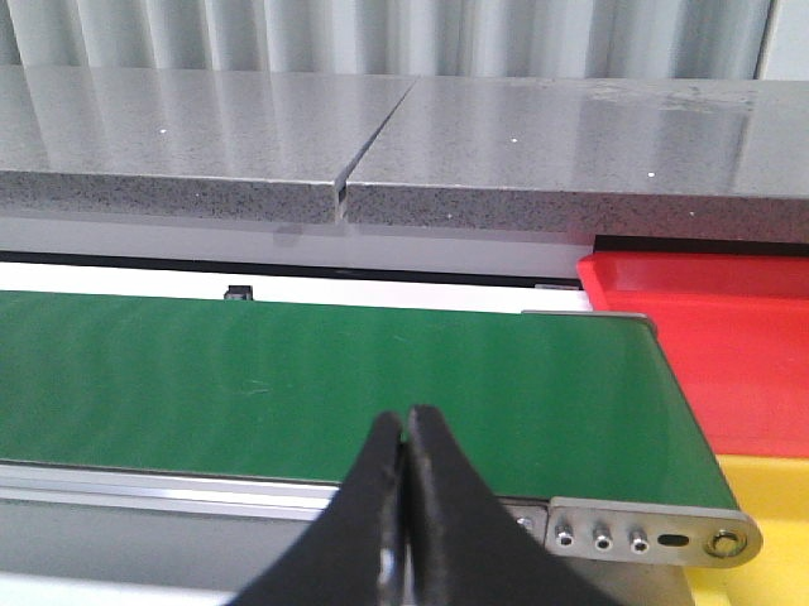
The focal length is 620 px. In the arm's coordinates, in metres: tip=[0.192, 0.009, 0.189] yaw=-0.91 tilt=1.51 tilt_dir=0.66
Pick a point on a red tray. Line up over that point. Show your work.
Red tray: at (721, 342)
Where the gripper would land: below the image
Error right in the image ≈ 0.241 m
Error up in the image ≈ 0.332 m
Image right, in the arm's axes = (cos(yaw), sin(yaw)) = (cos(-0.91), sin(-0.91)) = (0.614, -0.790)
Image up, in the arm's axes = (-sin(yaw), cos(yaw)) = (0.790, 0.614)
Move = error right · image right + error up · image up = 0.241 · (0.614, -0.790) + 0.332 · (0.790, 0.614) = (0.410, 0.013) m
Target = tip + move = (0.192, 0.009) + (0.410, 0.013) = (0.602, 0.022) m
Length of the move = √(0.410² + 0.013²) = 0.410 m
Lined up before moving (within 0.02 m)? 0.410 ≥ 0.02, so no
